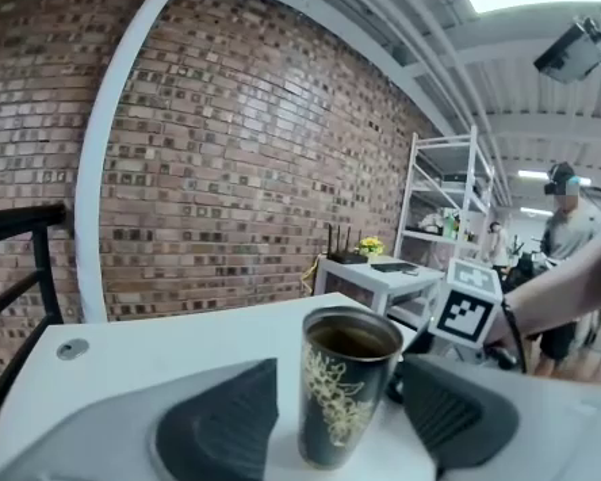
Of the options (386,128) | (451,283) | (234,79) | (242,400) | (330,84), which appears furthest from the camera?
(386,128)

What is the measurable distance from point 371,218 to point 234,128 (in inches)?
46.14

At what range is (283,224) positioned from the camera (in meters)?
1.205

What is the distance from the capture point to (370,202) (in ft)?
5.074

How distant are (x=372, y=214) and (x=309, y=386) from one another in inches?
63.21

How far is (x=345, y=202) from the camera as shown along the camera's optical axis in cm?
142.0

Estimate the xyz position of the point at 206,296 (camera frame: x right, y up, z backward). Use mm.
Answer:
(-507, -287, -1033)

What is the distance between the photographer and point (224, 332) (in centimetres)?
38.9

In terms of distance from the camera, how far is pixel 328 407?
118mm

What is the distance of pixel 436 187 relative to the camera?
1496mm

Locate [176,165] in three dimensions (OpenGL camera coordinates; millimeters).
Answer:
(-574, 346, -870)

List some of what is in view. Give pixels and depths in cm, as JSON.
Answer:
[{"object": "travel cup", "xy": [348, 381], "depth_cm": 11.0}]

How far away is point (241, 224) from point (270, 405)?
1.054 meters

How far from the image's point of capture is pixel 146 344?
0.300m

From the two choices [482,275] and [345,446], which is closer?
[345,446]

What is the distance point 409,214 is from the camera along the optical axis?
1.870 metres

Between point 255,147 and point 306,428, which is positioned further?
point 255,147

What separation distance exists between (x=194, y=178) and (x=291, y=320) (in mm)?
819
